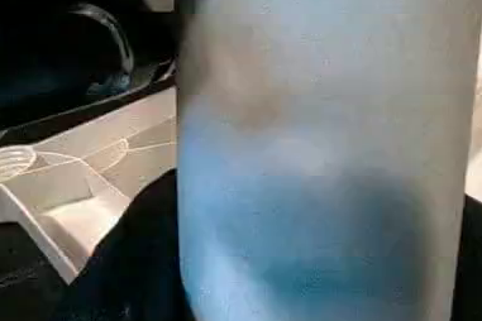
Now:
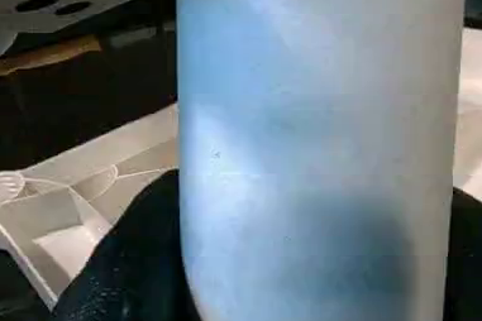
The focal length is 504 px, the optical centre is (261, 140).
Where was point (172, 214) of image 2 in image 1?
on the gripper
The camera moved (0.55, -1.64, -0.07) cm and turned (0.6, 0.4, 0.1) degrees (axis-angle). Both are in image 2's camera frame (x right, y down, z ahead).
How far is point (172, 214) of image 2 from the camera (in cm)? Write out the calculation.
Match in image 1: it moves with the camera, so can't triangulate
Depth by eye ≈ 8.3 cm
